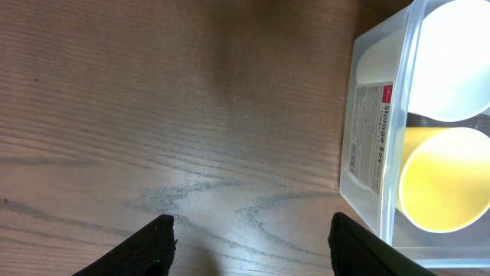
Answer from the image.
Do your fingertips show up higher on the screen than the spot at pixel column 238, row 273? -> Yes.
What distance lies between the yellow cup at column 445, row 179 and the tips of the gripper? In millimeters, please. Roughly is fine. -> That's about 195 mm.
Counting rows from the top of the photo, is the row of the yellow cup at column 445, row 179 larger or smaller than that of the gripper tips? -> The row number is smaller for the yellow cup at column 445, row 179.
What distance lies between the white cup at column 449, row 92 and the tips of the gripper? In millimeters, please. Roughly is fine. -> That's about 175 mm.
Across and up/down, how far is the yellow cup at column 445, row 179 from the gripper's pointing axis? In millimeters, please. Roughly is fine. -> Move 163 mm right and 46 mm down.
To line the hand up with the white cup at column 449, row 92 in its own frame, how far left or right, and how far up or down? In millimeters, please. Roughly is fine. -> Go 143 mm right and 25 mm up.
